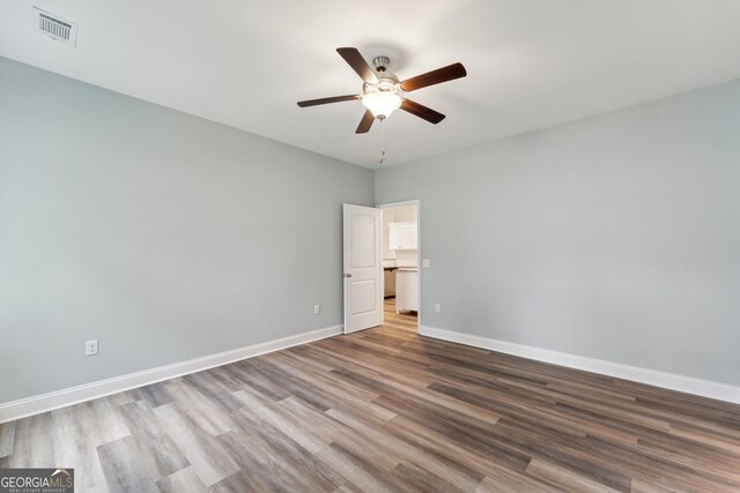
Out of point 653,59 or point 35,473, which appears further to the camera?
point 653,59

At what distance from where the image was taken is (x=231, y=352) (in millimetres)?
3629

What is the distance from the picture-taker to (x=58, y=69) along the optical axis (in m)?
2.55

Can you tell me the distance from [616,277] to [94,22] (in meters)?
4.96

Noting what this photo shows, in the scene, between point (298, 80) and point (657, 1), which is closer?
point (657, 1)

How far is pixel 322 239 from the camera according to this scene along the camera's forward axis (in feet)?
15.4

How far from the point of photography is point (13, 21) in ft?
6.63

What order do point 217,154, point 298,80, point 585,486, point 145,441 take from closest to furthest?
point 585,486, point 145,441, point 298,80, point 217,154

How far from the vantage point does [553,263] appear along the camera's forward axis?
11.9ft

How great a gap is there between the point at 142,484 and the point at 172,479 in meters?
0.15

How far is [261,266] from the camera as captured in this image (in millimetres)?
3945

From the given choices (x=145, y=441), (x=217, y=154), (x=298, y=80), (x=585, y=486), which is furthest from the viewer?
(x=217, y=154)

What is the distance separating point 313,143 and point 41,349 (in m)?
3.43

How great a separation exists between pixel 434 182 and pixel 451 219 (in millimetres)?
661

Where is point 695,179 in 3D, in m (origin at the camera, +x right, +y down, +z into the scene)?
(3.05, -0.63, 2.84)

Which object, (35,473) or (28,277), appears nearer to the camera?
(35,473)

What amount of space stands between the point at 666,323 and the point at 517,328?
1.39 meters

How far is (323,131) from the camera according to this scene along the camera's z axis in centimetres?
376

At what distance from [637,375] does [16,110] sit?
20.0ft

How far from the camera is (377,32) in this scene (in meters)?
2.10

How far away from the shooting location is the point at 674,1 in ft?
6.07

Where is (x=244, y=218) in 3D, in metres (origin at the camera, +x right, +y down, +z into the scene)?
(-1.56, -0.35, 3.78)

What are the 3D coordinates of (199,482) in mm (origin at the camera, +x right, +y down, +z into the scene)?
(-980, 1355, 1744)
